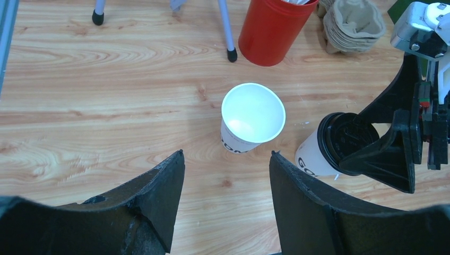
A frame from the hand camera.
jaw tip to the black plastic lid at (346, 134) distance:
227mm
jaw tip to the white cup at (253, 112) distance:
212mm
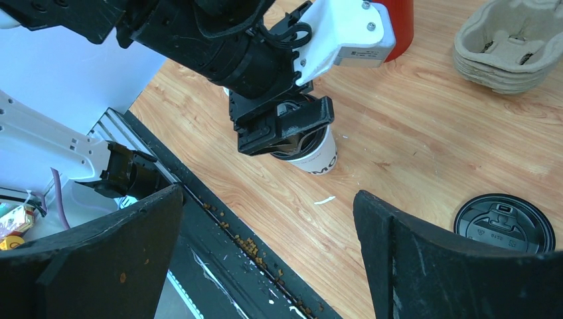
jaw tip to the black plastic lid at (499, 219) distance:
330mm
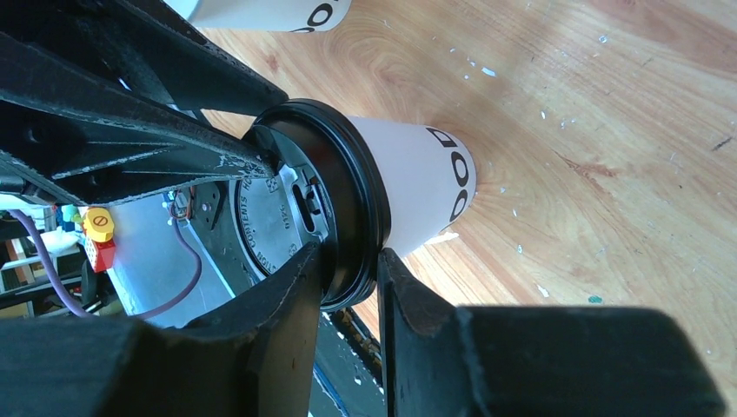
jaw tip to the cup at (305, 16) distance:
169mm
